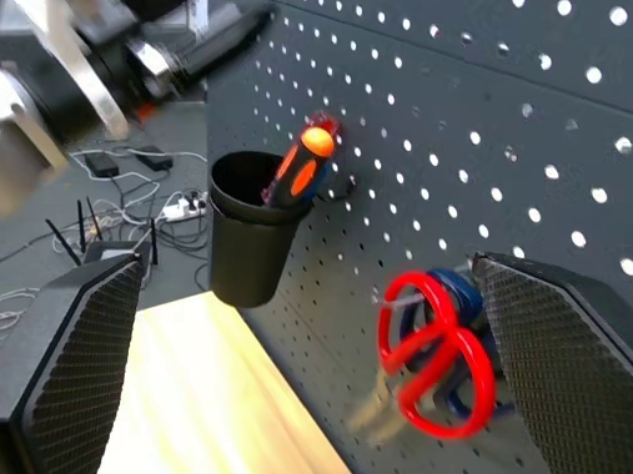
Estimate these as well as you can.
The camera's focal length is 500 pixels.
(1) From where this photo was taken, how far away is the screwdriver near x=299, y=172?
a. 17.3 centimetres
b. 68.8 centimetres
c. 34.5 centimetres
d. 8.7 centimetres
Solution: c
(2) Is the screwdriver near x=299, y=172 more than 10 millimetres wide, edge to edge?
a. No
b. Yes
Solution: b
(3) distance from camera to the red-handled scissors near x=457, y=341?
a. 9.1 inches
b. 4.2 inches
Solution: a
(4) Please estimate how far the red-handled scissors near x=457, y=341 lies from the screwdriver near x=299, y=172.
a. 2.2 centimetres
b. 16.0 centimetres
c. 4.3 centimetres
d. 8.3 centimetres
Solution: b
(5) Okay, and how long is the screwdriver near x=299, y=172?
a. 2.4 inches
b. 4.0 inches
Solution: a
